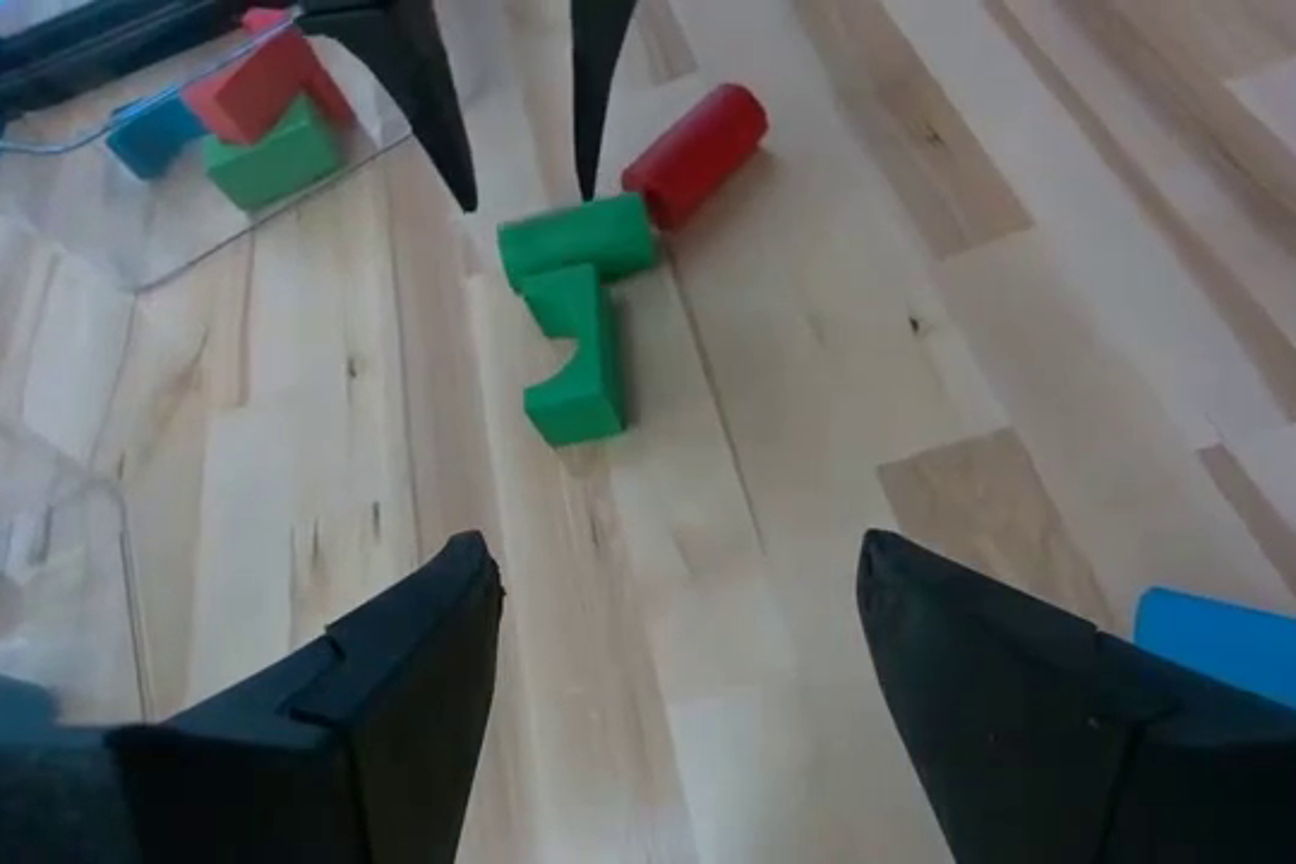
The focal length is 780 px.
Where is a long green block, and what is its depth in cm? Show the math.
Location: (272, 169)
Edge pixels: (213, 181), (329, 129)
Span in pixels = √((329 − 213)² + (181 − 129)²) = 127 px
Actual span ≈ 6.5 cm
Depth = focal length × actual span / span in pixels = 780 × 6.5 / 127 = 39.9 cm
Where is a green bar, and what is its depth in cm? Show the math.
Location: (596, 231)
Edge pixels: (506, 266), (650, 228)
Span in pixels = √((650 − 506)² + (266 − 228)²) = 149 px
Actual span ≈ 5.8 cm
Depth = focal length × actual span / span in pixels = 780 × 5.8 / 149 = 30.4 cm
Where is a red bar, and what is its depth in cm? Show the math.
Location: (682, 169)
Edge pixels: (648, 203), (755, 96)
Span in pixels = √((755 − 648)² + (203 − 96)²) = 151 px
Actual span ≈ 6.5 cm
Depth = focal length × actual span / span in pixels = 780 × 6.5 / 151 = 33.6 cm
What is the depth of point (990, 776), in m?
0.076
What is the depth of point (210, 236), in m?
0.416
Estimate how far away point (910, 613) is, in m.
0.090
